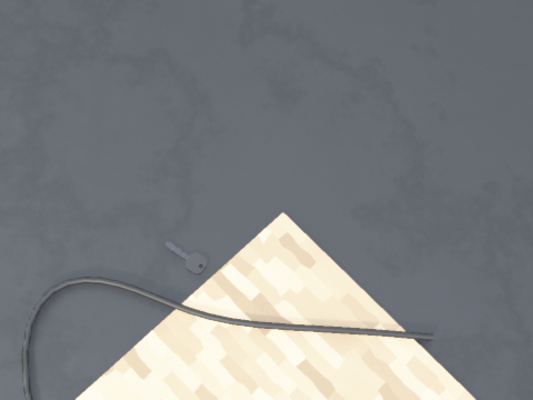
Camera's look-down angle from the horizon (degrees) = 69
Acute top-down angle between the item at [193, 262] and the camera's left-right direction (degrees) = 34
